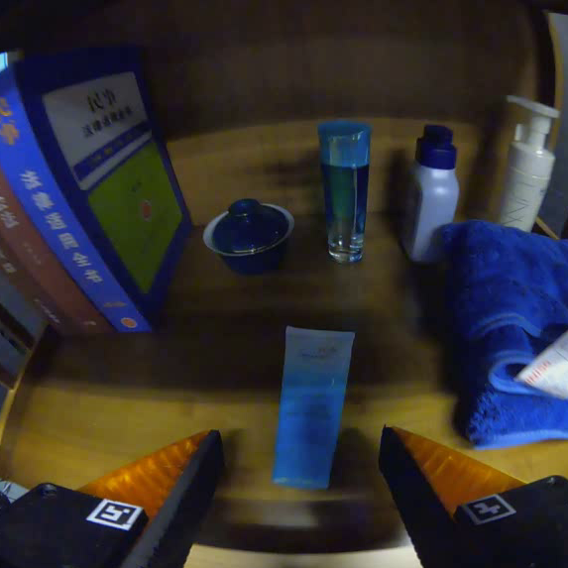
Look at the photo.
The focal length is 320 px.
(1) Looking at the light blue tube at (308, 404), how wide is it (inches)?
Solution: Approx. 1.5 in.
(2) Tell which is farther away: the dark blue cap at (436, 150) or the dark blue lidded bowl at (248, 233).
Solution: The dark blue lidded bowl.
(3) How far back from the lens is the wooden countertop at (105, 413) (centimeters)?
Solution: Approx. 19.0 cm.
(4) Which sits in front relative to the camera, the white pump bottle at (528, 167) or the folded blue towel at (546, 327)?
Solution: The folded blue towel.
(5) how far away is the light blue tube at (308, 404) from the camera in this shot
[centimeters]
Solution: Approx. 18.7 cm.
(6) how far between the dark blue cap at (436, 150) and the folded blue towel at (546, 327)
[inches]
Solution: Approx. 5.8 in.
